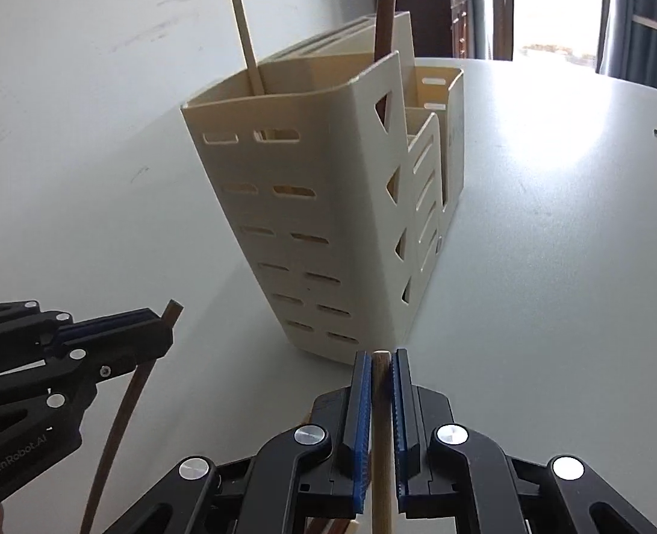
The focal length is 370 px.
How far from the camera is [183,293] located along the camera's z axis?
31.0 centimetres

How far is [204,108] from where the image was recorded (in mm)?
128

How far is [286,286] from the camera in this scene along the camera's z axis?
193 mm

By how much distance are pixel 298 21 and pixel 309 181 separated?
4.789ft

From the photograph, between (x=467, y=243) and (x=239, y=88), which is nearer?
(x=239, y=88)

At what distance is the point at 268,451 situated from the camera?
0.236 ft

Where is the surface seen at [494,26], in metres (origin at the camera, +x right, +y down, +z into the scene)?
(1.267, -2.007, 2.354)

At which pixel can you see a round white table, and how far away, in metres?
(568,219), 0.272 metres

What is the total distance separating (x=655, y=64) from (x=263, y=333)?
3150 millimetres

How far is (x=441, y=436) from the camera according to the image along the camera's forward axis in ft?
0.236

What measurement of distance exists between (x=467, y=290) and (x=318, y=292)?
11.9 centimetres

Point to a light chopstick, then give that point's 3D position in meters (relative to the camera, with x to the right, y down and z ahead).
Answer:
[381,515], at (0.015, 0.083, 0.104)

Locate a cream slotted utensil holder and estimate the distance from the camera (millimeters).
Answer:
(322, 219), 145 millimeters

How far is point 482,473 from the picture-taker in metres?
0.059

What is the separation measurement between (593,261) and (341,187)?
22.7 cm

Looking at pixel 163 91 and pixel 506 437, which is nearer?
pixel 506 437

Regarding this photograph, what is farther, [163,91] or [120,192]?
[163,91]

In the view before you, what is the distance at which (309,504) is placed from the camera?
0.065 metres

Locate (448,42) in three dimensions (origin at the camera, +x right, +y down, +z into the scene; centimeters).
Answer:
(64.3, -131.8, 178.9)

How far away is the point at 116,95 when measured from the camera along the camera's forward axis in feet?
2.321
